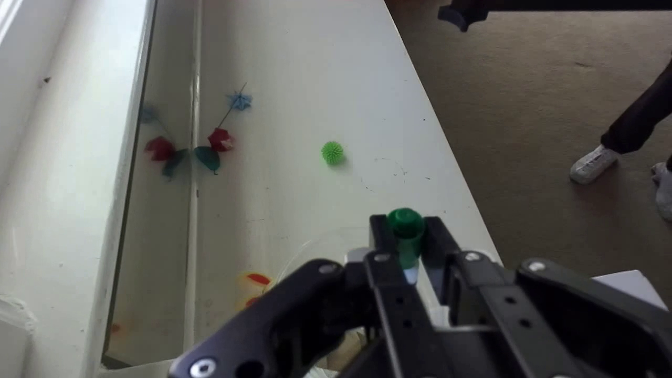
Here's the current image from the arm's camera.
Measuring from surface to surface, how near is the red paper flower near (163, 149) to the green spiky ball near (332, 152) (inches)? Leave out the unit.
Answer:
10.2
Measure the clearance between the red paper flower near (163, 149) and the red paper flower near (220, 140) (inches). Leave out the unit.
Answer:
2.4
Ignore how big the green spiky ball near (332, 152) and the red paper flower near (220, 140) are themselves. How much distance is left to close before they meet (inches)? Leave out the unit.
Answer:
6.4
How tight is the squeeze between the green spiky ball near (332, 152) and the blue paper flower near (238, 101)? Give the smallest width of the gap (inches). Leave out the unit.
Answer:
7.6
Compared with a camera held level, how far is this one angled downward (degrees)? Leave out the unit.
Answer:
56
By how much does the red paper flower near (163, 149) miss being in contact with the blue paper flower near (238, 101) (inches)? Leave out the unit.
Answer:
5.3
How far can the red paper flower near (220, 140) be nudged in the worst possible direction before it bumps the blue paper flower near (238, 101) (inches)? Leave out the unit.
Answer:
2.9
